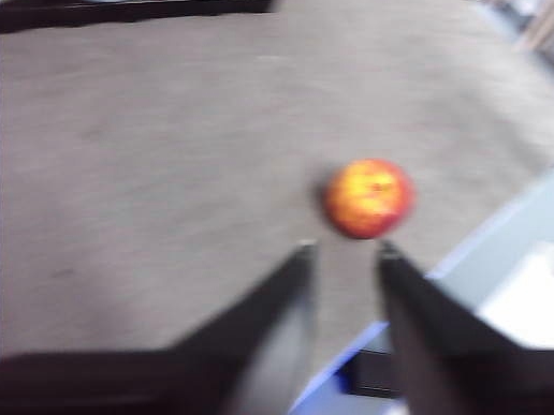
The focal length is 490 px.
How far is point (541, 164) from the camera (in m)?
0.722
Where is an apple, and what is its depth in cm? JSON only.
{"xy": [368, 195], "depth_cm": 41.5}
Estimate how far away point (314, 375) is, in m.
0.357
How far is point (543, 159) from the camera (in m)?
0.738
